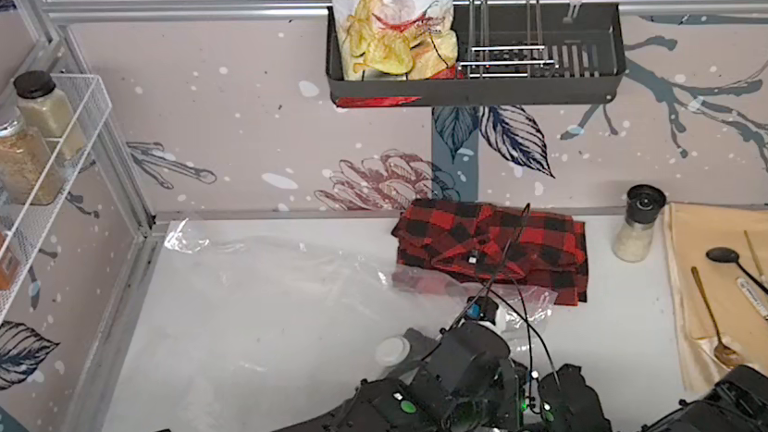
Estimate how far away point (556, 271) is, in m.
1.135
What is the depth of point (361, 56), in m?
0.879
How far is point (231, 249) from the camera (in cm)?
114.8
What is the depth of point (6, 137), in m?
0.753
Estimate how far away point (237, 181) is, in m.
1.239
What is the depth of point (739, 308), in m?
1.091
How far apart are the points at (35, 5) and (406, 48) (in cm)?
52.5
